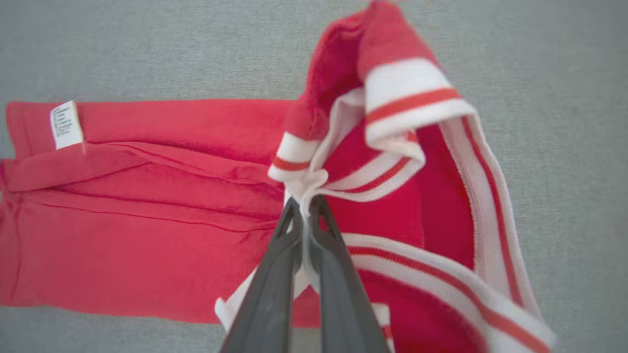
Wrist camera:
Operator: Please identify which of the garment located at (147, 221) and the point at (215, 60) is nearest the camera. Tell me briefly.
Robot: The garment located at (147, 221), it seems.
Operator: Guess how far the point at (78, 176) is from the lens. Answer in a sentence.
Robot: I'd say 173 mm.
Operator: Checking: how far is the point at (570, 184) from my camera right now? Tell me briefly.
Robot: About 174 mm.
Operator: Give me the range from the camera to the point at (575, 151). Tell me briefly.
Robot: Somewhere near 179 mm.
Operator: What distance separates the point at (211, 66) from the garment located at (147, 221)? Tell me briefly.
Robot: About 132 mm.
